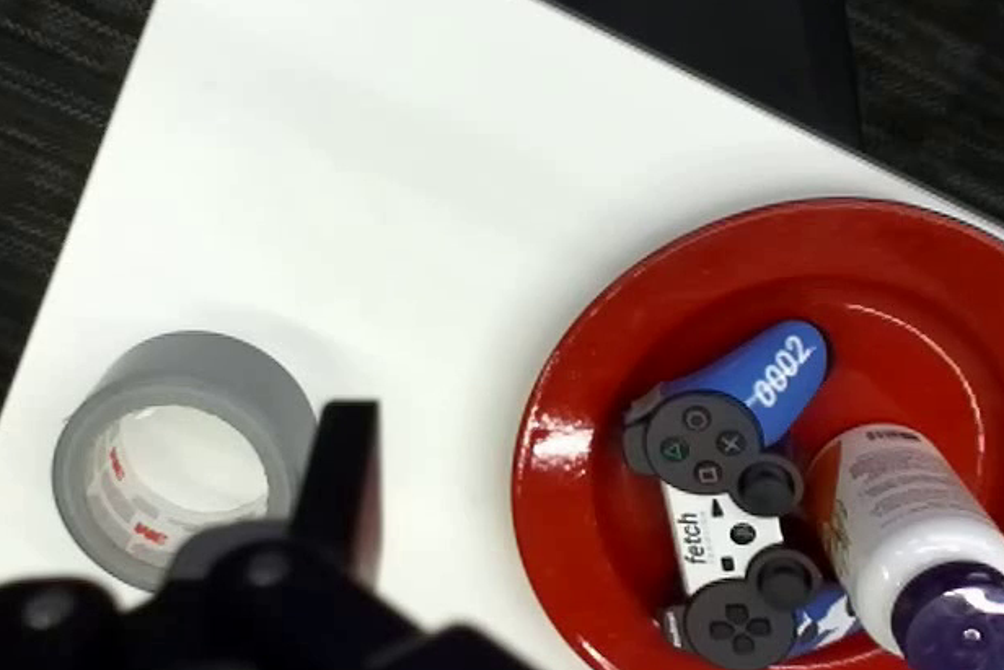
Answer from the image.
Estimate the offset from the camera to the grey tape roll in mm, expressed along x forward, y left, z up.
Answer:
(489, 120, -22)
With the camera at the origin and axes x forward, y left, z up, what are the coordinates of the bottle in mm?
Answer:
(449, -164, -94)
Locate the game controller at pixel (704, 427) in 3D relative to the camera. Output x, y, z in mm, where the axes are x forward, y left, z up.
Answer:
(483, -86, -45)
